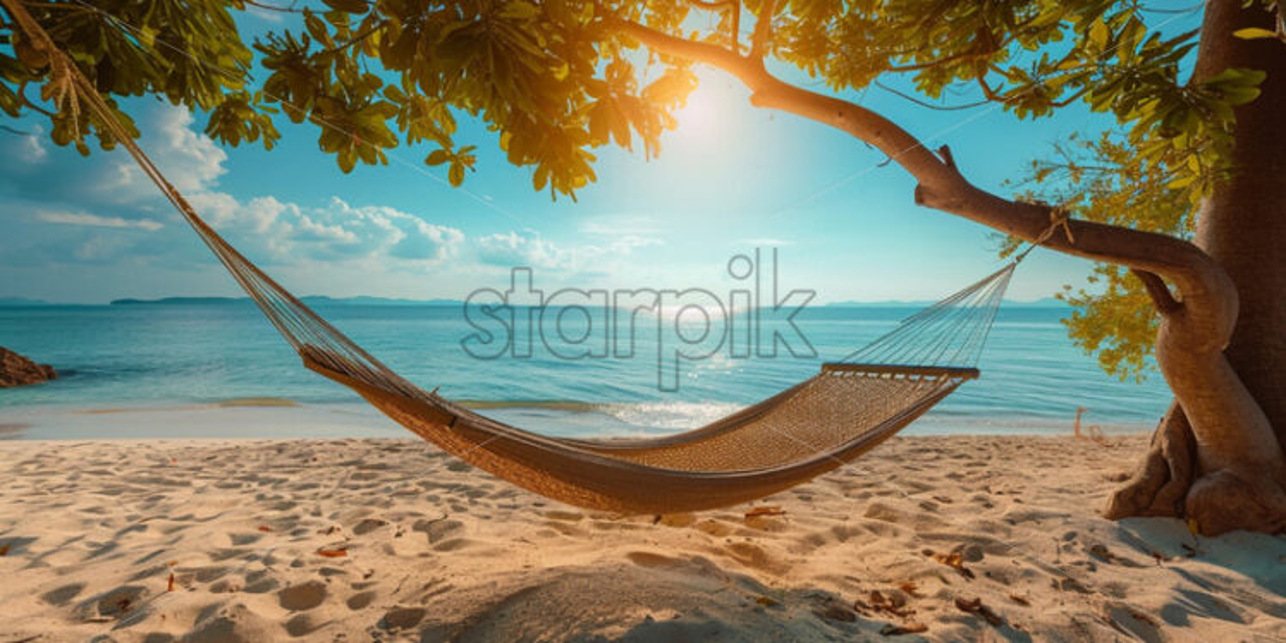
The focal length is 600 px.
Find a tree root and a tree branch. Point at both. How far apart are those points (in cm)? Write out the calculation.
Tree root: pixel (1159, 473), depth ≈ 270.8 cm
Tree branch: pixel (955, 183), depth ≈ 225.9 cm
Offset across the image ≈ 166.6 cm
Depth offset = 270.8 - 225.9 = 44.9 cm
Straight-line distance = √(offset across the image² + depth offset²) = √(166.6² + 44.9²) = 172.5 cm
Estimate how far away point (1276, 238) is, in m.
2.600
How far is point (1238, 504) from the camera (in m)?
2.475
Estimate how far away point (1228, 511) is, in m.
2.484
